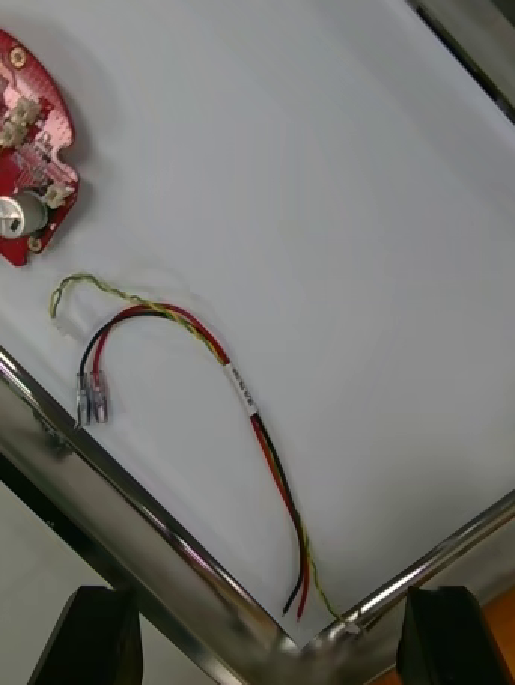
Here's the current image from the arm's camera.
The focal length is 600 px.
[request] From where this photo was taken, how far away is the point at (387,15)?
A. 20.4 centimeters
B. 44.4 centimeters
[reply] A
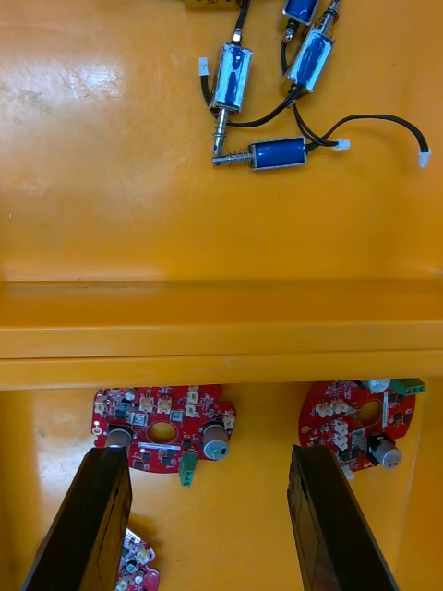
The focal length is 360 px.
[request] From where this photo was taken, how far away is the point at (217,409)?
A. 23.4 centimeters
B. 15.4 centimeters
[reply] A
